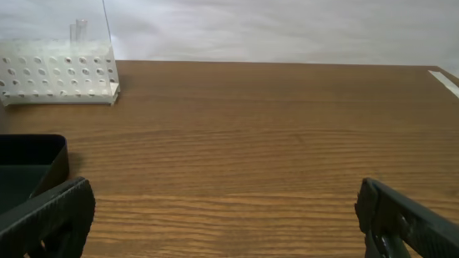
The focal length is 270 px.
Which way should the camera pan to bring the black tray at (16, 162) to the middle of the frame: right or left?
left
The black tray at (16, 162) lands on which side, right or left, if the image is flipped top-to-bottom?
left
